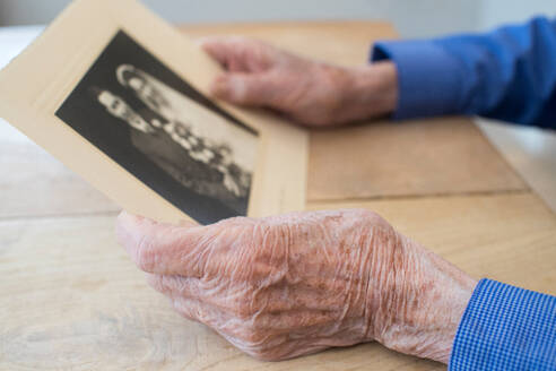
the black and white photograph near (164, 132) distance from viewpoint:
15 inches
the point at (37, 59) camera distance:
14 inches
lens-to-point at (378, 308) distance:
13 inches
